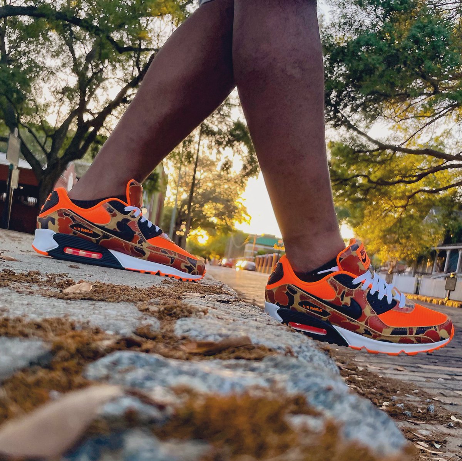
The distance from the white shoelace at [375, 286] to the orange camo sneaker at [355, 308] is 0.05 m.
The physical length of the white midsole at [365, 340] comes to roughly 0.28 m.
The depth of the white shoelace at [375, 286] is 1.11 m.
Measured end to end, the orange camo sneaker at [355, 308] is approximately 0.29 m.
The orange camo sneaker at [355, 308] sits 1.09 m from the camera.
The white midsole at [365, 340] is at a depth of 1.10 m.
